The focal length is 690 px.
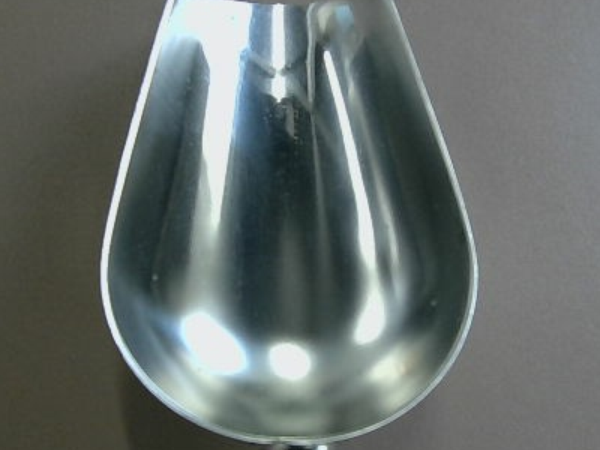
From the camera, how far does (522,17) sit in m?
0.245

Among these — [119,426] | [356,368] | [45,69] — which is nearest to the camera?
[356,368]

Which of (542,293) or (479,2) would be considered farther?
(479,2)

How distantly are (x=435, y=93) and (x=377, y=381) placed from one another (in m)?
0.105

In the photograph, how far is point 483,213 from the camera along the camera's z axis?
0.749 feet

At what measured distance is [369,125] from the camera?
0.694ft

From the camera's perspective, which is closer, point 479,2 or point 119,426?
point 119,426

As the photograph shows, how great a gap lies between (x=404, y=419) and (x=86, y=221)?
0.385ft

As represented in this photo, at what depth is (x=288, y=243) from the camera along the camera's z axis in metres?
0.205

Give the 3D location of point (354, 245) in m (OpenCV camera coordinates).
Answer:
(0.016, 0.006, 0.202)

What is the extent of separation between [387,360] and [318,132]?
0.240 ft

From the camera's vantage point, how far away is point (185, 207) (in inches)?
7.98

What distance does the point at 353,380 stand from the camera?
185 mm

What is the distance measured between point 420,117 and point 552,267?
0.069 m

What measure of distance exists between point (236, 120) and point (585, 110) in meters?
0.120

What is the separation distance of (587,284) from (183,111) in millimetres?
140

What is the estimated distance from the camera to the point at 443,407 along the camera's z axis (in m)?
0.214

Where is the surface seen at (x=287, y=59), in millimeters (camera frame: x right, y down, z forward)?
(-4, -52, 221)

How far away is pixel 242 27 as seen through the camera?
22.1 centimetres

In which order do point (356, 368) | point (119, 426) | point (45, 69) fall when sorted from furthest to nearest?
point (45, 69), point (119, 426), point (356, 368)

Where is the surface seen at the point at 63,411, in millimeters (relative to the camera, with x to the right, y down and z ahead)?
(-71, 56, 207)

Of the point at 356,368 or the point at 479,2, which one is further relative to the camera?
the point at 479,2

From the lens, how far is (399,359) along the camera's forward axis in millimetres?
184
